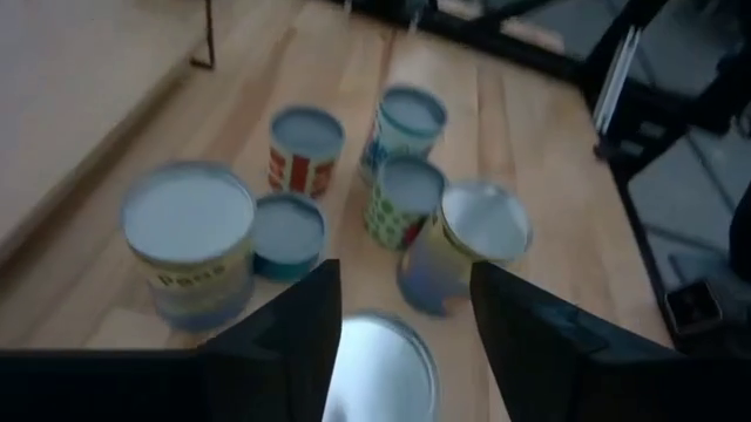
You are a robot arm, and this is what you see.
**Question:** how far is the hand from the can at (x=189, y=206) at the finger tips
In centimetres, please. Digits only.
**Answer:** 15.4

